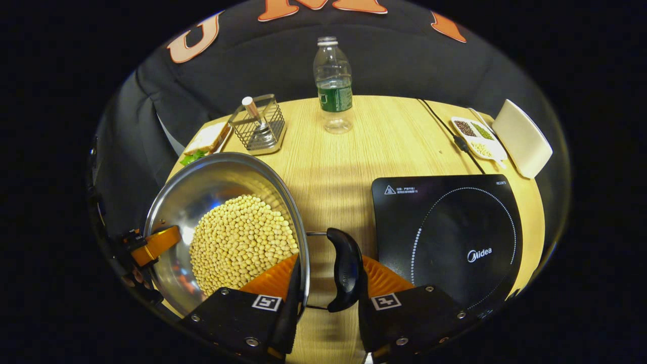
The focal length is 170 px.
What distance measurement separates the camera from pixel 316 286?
0.161 meters

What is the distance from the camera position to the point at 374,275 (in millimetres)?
93

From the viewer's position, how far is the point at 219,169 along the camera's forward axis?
6.97 inches

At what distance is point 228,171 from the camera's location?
0.586ft

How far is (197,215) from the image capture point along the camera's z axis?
0.194 meters

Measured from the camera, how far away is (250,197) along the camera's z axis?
199 mm

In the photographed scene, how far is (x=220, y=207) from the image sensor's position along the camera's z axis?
8.04 inches

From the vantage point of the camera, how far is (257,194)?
19.5 cm
